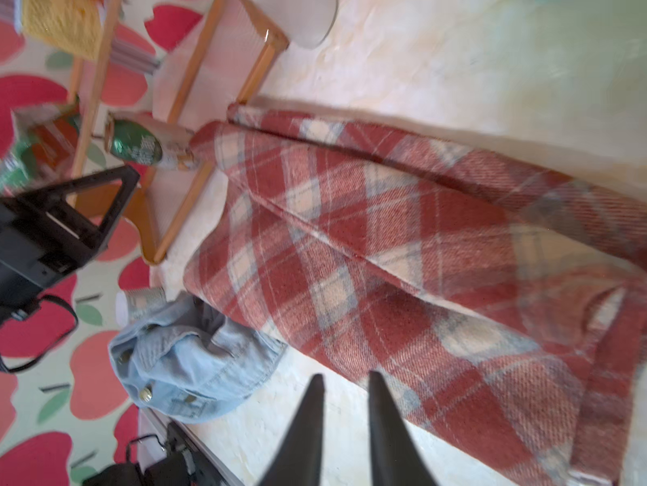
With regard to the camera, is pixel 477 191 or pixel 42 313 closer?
pixel 477 191

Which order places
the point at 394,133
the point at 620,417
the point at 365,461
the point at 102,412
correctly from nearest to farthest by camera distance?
the point at 620,417 → the point at 394,133 → the point at 365,461 → the point at 102,412

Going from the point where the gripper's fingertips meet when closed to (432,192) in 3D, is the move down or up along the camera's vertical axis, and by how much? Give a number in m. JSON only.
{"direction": "up", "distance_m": 0.083}

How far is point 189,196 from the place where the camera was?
1.604 feet

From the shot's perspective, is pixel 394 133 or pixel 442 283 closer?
pixel 442 283

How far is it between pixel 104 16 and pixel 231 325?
13.66 inches

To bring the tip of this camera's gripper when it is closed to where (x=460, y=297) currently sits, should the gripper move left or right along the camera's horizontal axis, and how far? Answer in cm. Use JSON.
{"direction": "right", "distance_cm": 7.1}

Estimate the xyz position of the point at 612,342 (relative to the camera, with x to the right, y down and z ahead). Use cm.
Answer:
(15.1, 4.8, 13.2)

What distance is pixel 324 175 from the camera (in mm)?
260

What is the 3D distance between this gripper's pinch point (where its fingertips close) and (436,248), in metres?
0.110

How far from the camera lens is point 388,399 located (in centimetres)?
8.0

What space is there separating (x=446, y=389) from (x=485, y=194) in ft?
0.414

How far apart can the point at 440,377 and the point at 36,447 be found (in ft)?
2.819

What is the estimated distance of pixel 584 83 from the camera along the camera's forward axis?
0.154m

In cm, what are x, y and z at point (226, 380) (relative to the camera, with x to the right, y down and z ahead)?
(-11.5, 15.3, 33.8)

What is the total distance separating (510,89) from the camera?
18.1 centimetres

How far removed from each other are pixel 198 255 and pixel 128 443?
66.1cm

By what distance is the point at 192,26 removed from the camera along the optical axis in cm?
58.1

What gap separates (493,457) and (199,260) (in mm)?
358

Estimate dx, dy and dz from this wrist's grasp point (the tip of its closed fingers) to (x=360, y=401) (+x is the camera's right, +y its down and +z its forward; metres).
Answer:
(0.030, 0.095, 0.170)

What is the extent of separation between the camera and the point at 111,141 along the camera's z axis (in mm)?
382

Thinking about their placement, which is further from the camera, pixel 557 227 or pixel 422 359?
pixel 422 359

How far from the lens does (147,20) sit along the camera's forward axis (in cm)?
57.1

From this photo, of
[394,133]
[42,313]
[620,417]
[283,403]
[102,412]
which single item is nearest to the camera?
[620,417]

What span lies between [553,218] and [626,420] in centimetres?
10.3

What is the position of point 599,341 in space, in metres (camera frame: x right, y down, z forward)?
(0.146, 0.049, 0.135)

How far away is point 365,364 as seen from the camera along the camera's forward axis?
0.710 ft
